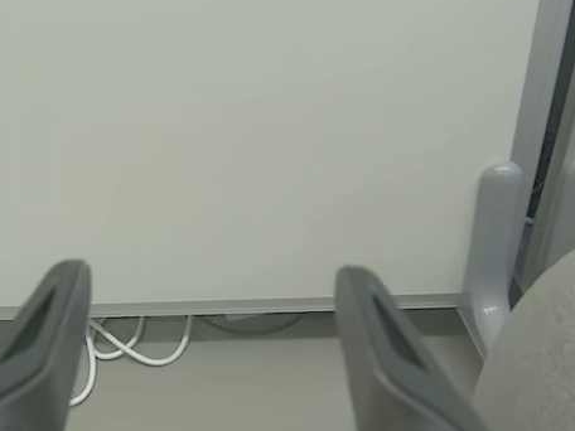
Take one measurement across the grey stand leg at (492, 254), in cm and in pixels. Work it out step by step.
Actual span ≈ 19.7 cm
Opposite edges: (478, 349), (507, 163)
Span in pixels = √((507 - 478)² + (349 - 163)²) = 188 px
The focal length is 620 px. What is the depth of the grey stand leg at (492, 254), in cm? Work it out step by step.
Depth = focal length × actual span / span in pixels = 620 × 19.7 / 188 = 65.0 cm
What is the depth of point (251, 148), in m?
0.607
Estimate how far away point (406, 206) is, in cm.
63.3
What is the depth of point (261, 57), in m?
0.557
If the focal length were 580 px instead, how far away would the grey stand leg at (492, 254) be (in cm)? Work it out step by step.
Depth = focal length × actual span / span in pixels = 580 × 19.7 / 188 = 60.8 cm
